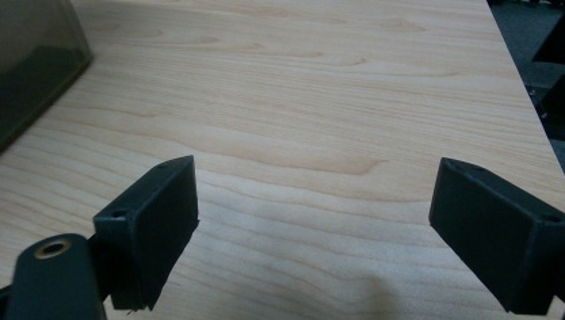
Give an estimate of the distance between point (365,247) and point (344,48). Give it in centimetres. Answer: 16.2cm
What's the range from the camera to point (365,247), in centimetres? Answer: 12.5cm
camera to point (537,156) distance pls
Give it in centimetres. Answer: 15.7cm
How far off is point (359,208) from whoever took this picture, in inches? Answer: 5.4in
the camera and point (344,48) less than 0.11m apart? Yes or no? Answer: no
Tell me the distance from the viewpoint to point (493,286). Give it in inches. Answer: 2.8in
